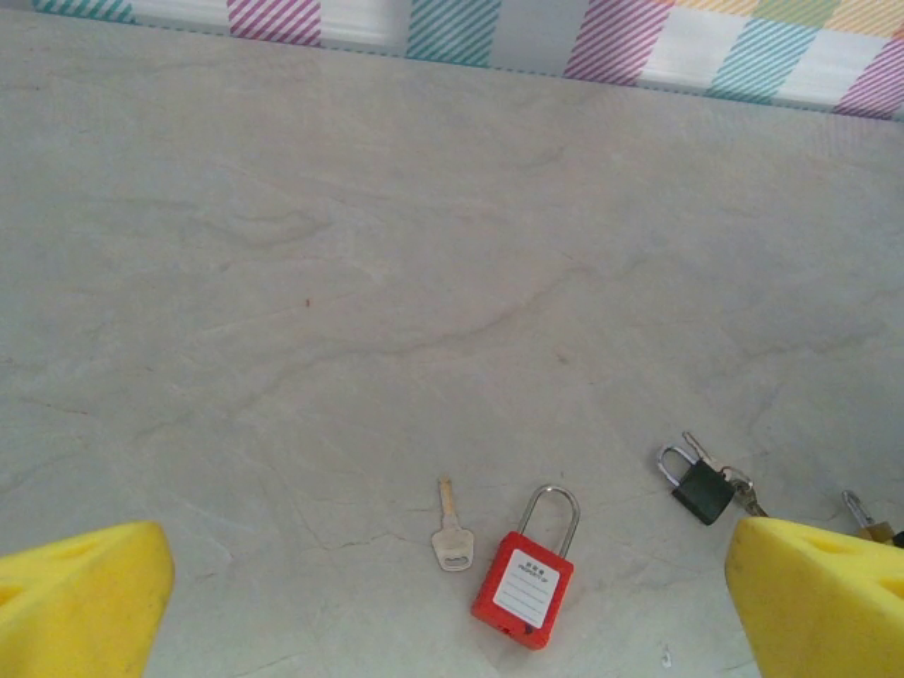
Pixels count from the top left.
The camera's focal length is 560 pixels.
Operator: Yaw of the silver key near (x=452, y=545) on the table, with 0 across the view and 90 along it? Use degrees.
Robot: 88°
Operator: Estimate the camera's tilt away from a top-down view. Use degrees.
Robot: 35°
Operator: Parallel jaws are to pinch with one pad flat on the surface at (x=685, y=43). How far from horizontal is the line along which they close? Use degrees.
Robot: 3°
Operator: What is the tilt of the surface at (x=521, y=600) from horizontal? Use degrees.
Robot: 2°
